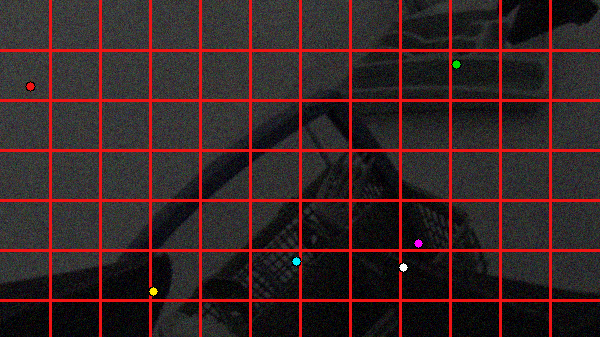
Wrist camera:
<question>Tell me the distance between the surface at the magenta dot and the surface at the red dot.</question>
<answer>66.8 centimetres.</answer>
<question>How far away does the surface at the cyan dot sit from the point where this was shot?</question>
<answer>32.1 centimetres.</answer>
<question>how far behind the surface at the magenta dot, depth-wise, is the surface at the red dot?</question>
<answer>21.7 centimetres.</answer>
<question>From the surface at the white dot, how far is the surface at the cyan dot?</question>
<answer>23.8 centimetres.</answer>
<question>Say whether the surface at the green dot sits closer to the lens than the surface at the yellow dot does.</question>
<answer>No.</answer>
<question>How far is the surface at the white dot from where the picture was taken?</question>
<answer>9.3 centimetres.</answer>
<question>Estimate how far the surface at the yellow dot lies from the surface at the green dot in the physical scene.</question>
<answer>52.0 centimetres.</answer>
